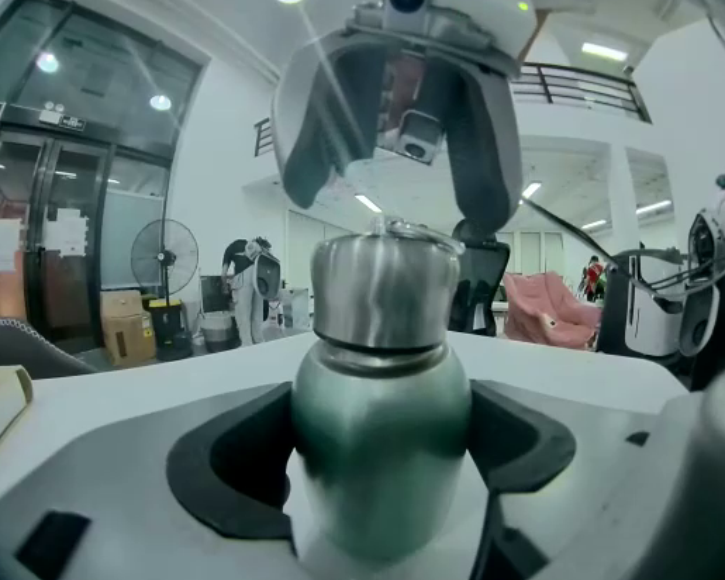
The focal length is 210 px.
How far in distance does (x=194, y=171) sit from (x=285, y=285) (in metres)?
2.805

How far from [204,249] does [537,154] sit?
5.143 m

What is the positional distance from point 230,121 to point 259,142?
0.663 metres

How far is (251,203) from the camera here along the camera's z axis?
353.9cm

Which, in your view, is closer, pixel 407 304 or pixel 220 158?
pixel 407 304

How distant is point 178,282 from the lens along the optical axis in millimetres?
2057

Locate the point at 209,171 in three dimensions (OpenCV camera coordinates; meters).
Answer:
(-2.458, -1.856, 2.709)

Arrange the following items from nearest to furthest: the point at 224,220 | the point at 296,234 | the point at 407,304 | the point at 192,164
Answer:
1. the point at 407,304
2. the point at 192,164
3. the point at 224,220
4. the point at 296,234

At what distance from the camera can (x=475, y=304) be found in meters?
1.167

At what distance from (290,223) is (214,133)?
2.398 m

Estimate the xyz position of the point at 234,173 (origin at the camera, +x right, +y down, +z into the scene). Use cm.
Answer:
(-224.4, -198.8, 311.5)

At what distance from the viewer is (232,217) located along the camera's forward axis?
324.4 centimetres

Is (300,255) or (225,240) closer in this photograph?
(225,240)

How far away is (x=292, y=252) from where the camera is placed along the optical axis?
4745 millimetres

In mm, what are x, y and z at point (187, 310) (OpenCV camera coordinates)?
(-2413, 296, 2503)

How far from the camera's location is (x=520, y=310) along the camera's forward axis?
134.9 centimetres

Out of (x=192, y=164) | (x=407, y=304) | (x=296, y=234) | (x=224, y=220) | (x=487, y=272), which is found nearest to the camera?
(x=407, y=304)

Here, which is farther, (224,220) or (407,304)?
(224,220)

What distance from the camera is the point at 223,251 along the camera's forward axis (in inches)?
124.12

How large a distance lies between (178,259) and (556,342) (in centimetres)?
358.3

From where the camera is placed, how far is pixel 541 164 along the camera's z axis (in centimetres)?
235.2

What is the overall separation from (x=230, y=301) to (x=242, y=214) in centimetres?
170.4

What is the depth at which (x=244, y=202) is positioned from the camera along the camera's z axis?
3.397 meters
